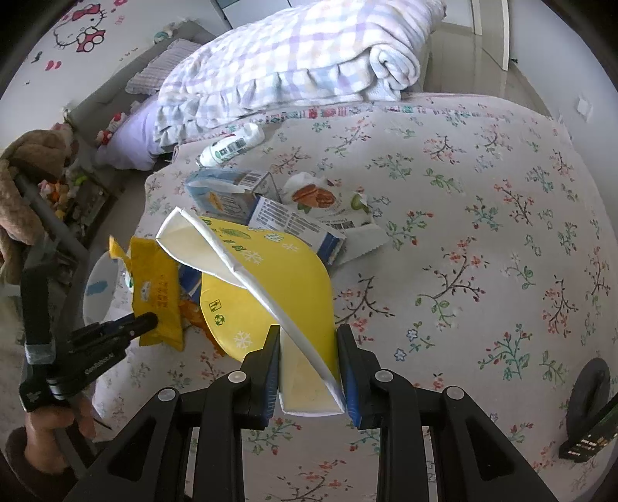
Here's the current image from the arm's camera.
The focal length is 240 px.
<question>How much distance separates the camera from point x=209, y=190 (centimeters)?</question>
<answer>24.8 centimeters</answer>
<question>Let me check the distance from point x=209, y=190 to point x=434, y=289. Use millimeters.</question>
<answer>255 millimeters</answer>
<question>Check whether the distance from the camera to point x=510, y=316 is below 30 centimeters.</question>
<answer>yes</answer>
